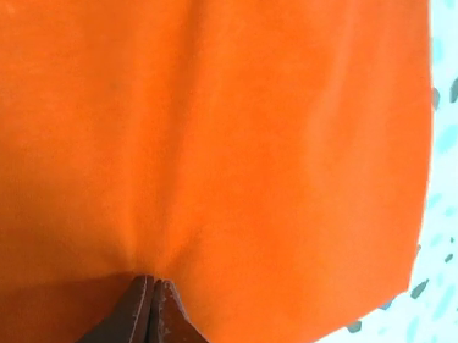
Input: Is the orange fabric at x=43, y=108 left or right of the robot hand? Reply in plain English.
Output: Measured against the claw, the orange fabric at x=43, y=108 lies left.
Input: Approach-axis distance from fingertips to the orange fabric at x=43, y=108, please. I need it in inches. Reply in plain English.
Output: In the gripper's forward direction, the gap from the tips to the orange fabric at x=43, y=108 measures 0.7 in.
